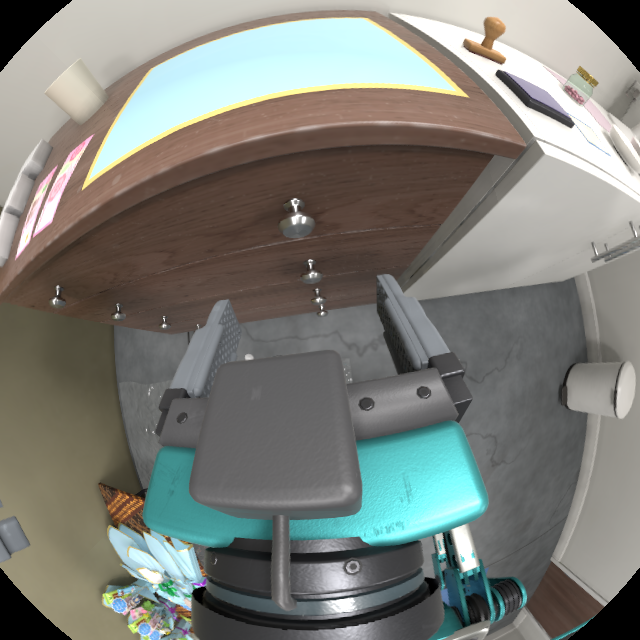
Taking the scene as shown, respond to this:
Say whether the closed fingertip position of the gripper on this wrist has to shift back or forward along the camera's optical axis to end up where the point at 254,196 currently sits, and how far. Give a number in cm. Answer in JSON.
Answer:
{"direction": "forward", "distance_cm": 3.3}

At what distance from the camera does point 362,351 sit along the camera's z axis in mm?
842

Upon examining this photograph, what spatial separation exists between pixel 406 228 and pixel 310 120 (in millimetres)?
208

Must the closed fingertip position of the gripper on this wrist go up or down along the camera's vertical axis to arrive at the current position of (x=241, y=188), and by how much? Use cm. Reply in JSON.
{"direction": "up", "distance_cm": 9.9}

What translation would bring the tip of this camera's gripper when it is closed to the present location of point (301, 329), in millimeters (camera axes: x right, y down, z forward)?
(-56, 44, 708)

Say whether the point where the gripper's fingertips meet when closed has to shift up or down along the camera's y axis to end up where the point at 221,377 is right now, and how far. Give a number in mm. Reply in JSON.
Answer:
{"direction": "down", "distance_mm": 24}

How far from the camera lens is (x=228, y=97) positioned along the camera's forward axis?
126 millimetres

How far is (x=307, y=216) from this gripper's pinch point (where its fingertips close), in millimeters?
88

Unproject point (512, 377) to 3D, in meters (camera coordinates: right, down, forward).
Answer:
(0.814, 0.243, 0.786)

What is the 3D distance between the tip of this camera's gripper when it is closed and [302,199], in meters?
0.113

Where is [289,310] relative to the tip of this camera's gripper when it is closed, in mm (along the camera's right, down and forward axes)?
(-79, -18, 553)

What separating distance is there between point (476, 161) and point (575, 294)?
1425 millimetres

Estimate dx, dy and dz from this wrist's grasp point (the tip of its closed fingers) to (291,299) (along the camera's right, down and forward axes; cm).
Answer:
(-5.8, -3.9, 42.5)

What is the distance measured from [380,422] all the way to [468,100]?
0.242m

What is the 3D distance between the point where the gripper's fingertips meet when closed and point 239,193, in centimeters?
11.7

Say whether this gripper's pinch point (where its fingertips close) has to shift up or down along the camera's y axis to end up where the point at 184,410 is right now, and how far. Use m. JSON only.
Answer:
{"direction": "down", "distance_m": 0.041}

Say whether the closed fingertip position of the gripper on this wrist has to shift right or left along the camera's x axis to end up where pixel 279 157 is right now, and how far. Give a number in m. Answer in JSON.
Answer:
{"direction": "left", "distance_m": 0.019}

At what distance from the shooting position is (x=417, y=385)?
69 mm

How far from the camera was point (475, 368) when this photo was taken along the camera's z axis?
80.5cm

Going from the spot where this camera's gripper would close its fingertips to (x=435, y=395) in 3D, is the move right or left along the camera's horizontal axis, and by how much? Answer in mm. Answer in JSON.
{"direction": "right", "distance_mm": 44}
